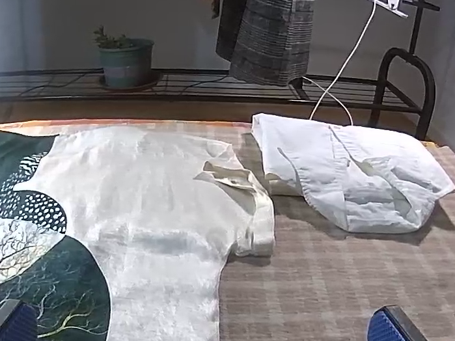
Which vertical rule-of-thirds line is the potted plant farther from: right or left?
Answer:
Right.
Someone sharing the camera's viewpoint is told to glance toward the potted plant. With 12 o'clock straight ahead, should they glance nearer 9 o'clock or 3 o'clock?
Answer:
9 o'clock.
